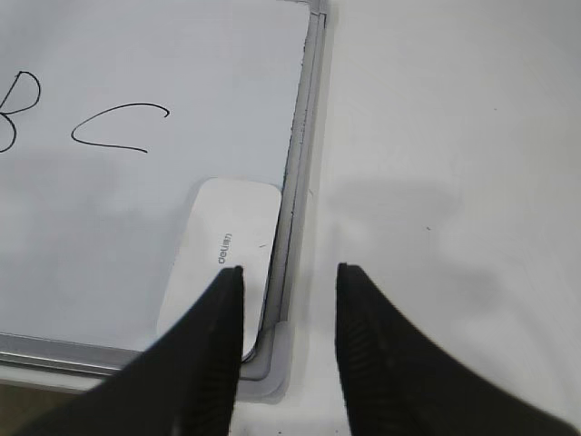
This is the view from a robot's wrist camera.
### What's the distance from my viewpoint to the spot at [51, 221]?
344mm.

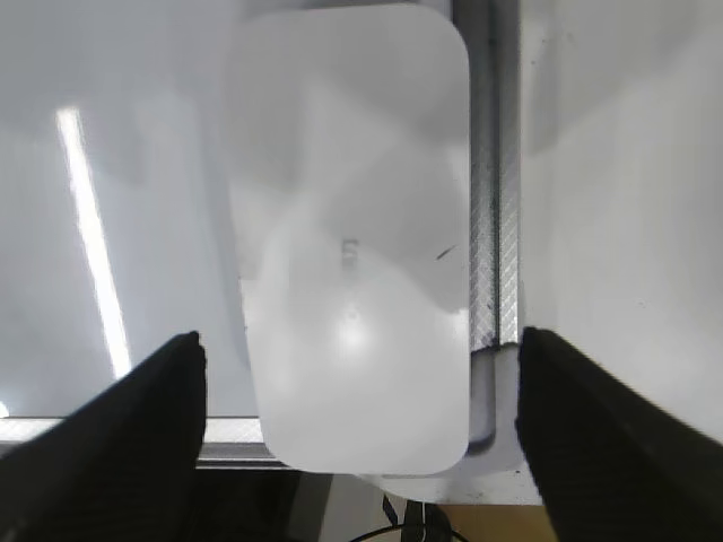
### What's the distance from my viewpoint to the spot at [482, 67]?
160mm.

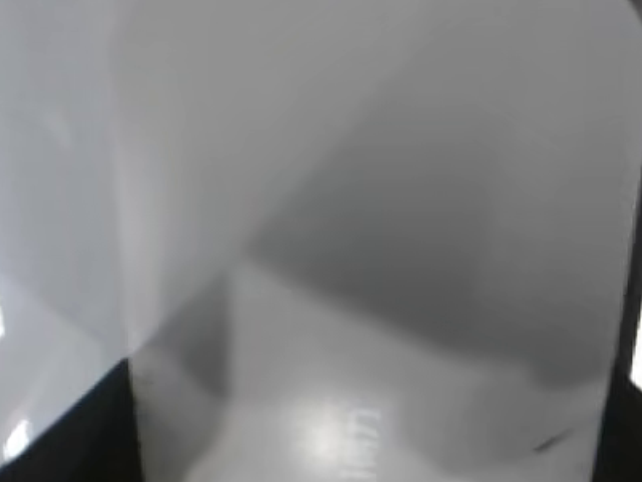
### What's the distance from my viewpoint to the spot at [34, 410]?
159mm.

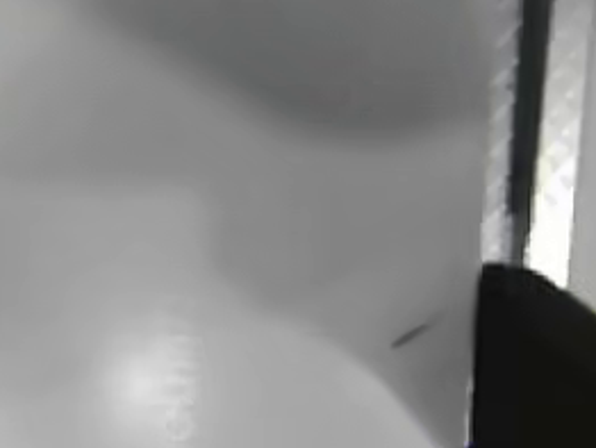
### What's the distance from my viewpoint to the eraser at [192, 221]?
118mm.

